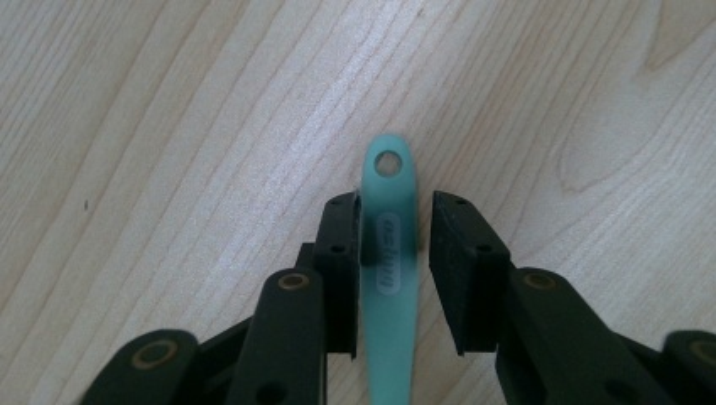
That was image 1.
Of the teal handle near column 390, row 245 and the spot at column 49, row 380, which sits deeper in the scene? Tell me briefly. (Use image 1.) Farther: the spot at column 49, row 380
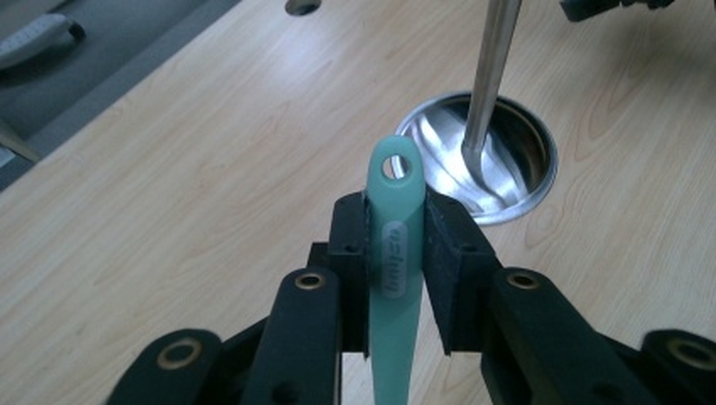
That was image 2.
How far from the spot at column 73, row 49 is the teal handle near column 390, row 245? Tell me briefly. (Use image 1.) About 115mm, straight-line.
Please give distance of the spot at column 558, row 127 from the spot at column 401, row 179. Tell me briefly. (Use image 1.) Just about 50mm.
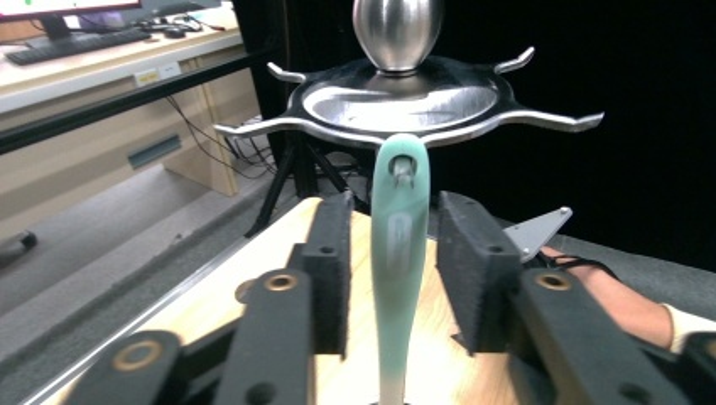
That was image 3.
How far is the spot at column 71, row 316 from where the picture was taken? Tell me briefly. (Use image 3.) About 1257mm.
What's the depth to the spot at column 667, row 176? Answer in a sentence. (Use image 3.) That's 1103mm.
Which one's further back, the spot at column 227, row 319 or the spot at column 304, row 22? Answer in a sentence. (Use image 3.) That's the spot at column 304, row 22.
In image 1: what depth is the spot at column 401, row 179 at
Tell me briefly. About 111mm from the camera.
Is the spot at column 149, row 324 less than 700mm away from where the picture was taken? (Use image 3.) yes
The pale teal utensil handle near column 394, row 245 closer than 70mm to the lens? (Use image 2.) no
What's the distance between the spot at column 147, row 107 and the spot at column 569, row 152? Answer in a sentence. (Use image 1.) They're about 131mm apart.
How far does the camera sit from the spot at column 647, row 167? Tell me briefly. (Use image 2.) 310mm.
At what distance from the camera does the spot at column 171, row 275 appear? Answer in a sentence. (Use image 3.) It's about 1400mm away.
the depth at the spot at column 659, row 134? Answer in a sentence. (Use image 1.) That's 108mm.
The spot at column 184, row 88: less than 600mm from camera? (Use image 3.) no
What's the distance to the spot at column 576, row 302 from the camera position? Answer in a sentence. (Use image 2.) I'd estimate 269mm.
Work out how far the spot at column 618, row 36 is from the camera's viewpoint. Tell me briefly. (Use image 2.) Around 380mm.
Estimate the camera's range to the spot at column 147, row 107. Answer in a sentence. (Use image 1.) That's 115mm.
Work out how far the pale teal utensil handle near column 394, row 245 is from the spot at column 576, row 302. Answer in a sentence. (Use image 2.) I'd say 231mm.
